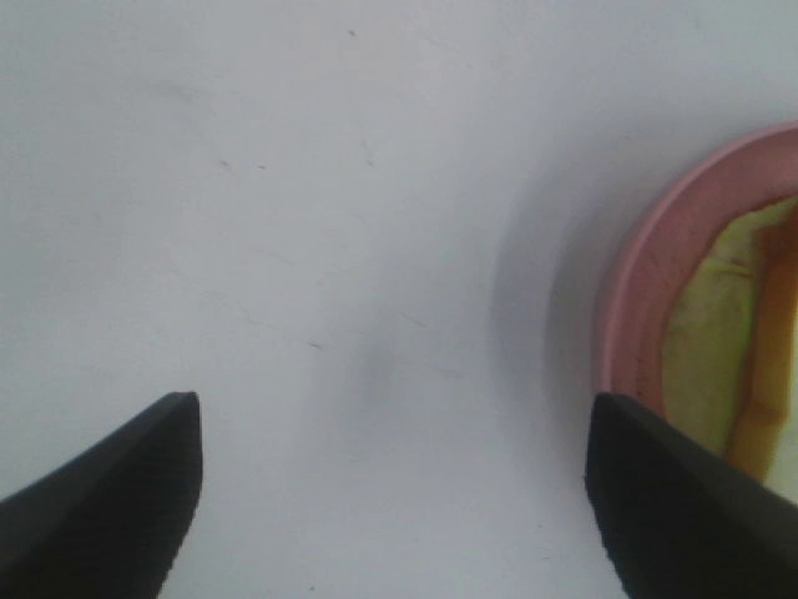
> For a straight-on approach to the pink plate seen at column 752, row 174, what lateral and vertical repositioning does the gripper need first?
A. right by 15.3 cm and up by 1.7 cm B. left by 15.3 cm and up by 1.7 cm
A.
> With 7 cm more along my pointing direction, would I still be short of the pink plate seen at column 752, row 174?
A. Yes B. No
A.
